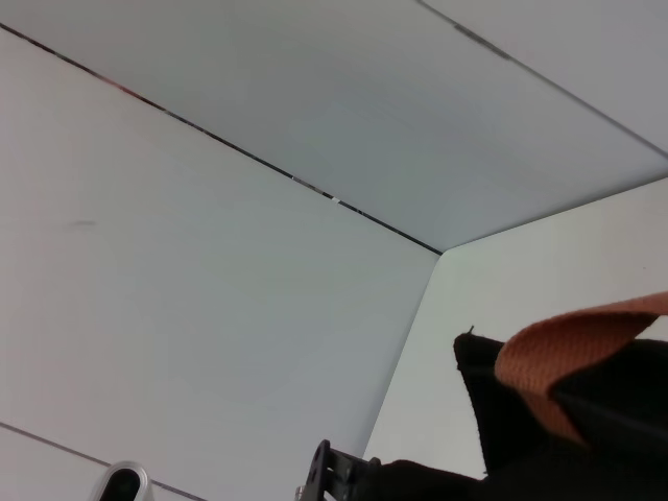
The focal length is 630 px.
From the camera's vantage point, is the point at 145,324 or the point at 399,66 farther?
the point at 145,324

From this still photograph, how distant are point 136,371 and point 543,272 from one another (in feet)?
1.527

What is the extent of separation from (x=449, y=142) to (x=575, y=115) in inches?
5.15

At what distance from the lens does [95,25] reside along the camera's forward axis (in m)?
0.630

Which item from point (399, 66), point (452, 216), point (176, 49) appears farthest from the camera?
point (452, 216)

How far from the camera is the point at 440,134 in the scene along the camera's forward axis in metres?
0.580

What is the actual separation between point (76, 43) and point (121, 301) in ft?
0.942

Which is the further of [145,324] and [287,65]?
[145,324]

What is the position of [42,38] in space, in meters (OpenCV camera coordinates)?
(-0.327, -0.234, 0.698)

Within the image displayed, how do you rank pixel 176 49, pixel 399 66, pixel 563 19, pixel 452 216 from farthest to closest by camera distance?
pixel 452 216 > pixel 176 49 > pixel 399 66 > pixel 563 19

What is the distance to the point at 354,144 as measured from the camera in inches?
26.07

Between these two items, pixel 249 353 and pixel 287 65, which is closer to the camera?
pixel 287 65

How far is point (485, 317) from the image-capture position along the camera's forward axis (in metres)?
0.691

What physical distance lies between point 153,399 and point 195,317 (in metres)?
0.104

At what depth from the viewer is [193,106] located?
0.719 metres

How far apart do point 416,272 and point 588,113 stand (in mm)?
426

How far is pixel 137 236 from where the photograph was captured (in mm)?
751

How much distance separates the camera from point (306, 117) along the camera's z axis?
647mm

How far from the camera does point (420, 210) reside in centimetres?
75.6

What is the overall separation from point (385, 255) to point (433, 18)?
1.482 ft

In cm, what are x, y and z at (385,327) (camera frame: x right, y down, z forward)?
(6.0, 10.1, 85.0)

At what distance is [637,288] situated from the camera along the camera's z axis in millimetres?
493

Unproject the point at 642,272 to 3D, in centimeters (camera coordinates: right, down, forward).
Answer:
(23.4, 1.6, 49.6)
